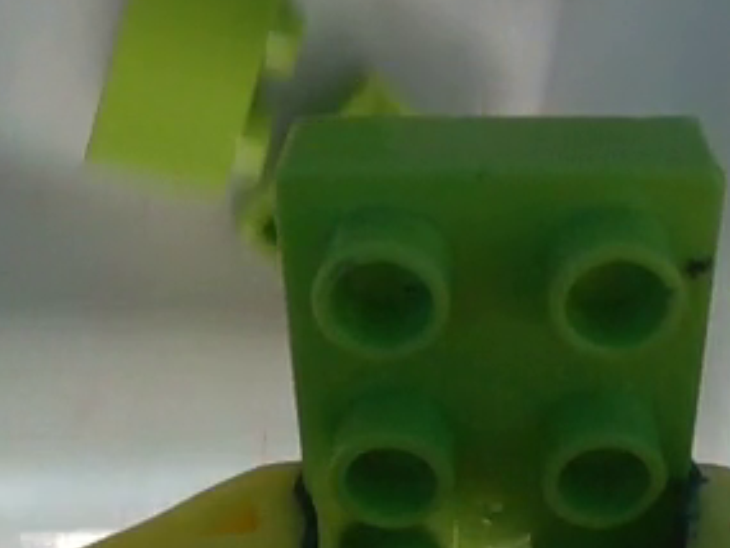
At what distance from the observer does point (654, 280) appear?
7.1 cm

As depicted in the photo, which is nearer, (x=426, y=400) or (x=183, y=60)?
(x=426, y=400)

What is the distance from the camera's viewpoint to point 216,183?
0.14 metres

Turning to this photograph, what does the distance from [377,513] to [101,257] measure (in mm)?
111

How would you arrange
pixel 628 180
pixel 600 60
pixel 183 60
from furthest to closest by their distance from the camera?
pixel 600 60
pixel 183 60
pixel 628 180

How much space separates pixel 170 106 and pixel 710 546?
0.306 feet

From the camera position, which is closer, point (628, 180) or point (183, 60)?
point (628, 180)

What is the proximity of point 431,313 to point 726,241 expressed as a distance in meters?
0.06

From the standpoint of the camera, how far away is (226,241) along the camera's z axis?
7.11 inches

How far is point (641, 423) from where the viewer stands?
75 mm

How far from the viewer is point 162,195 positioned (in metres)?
0.18

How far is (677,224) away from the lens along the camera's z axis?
0.227 ft

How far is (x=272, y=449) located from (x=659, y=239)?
138 mm

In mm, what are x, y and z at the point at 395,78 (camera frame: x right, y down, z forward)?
(6, -35, 174)

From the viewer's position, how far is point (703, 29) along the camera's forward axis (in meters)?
0.13

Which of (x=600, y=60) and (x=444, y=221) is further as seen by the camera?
(x=600, y=60)

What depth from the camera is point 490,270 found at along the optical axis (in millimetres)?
72

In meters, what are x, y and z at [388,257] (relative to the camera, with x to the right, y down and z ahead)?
(0.002, -0.001, 0.068)

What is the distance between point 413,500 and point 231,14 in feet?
0.26

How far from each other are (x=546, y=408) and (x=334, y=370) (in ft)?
0.05

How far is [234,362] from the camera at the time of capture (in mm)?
189

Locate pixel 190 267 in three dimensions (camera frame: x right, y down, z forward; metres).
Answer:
(-0.030, -0.002, 0.181)

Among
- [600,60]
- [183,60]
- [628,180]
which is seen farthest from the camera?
[600,60]
